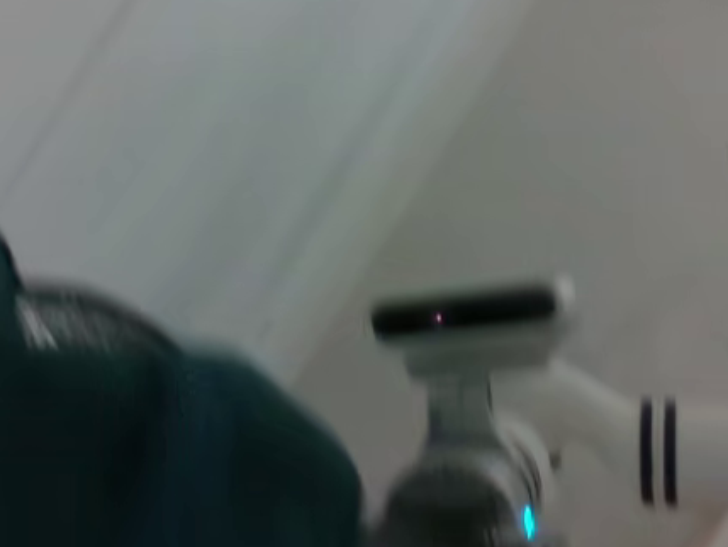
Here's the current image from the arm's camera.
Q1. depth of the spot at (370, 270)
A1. 1.74 m

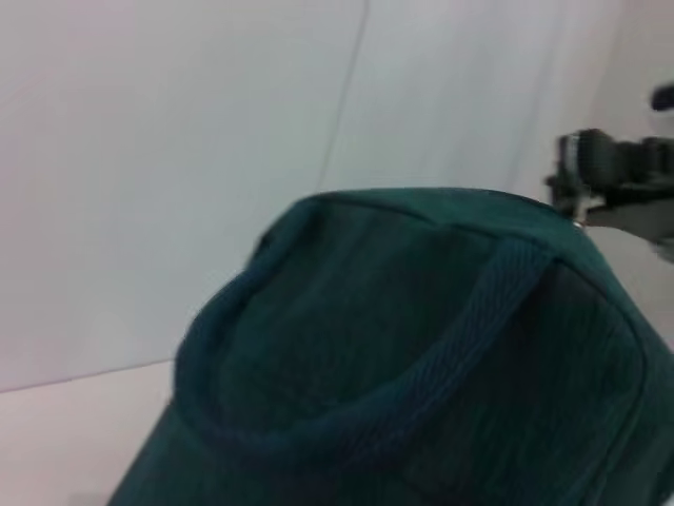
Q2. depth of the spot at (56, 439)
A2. 0.39 m

